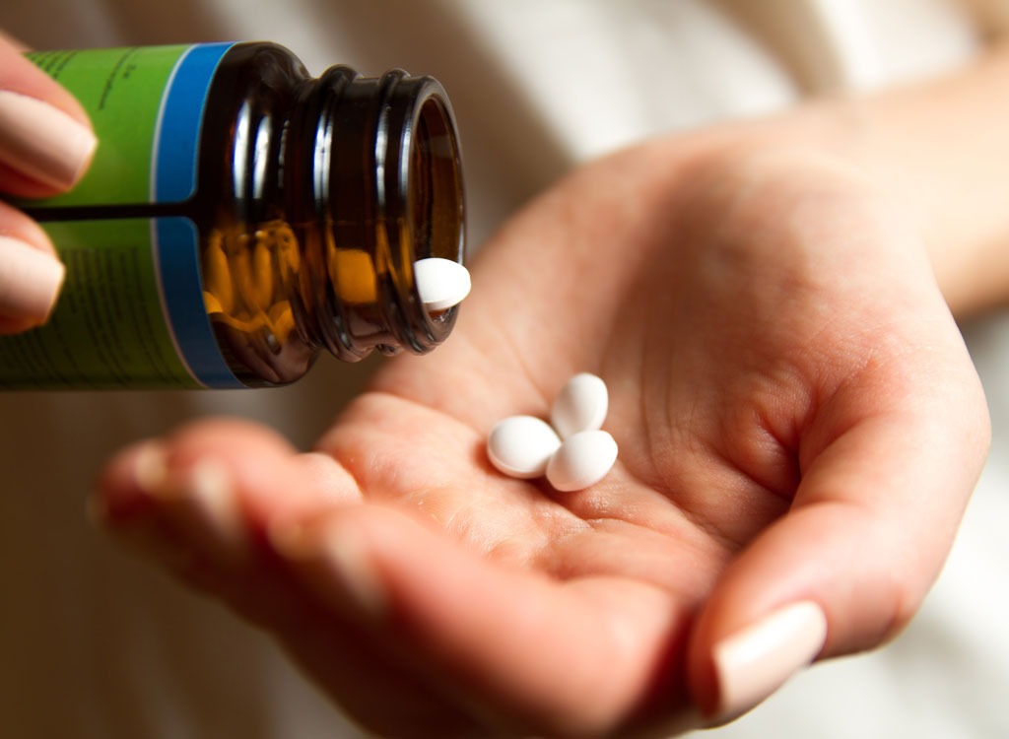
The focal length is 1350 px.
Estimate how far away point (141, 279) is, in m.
0.159
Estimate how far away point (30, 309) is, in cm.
16.0
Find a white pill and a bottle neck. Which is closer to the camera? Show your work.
White pill: at (521, 446), depth ~ 19.2 cm
Bottle neck: at (371, 208), depth ~ 16.2 cm
Comparison: 16.2 < 19.2
Closer to the camera: bottle neck
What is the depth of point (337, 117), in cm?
16.5
